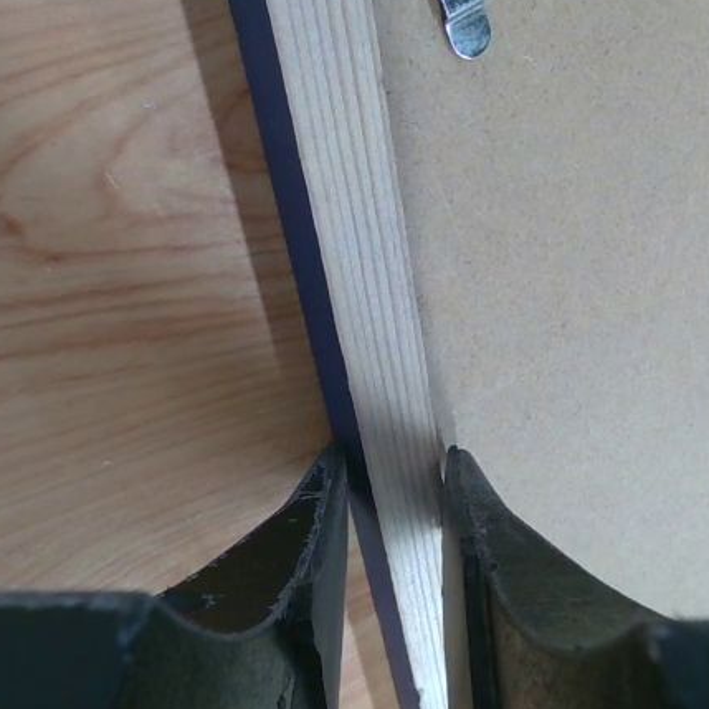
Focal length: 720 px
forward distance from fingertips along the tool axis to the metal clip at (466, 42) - 4.1 cm
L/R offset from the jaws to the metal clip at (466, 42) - right by 1.2 cm
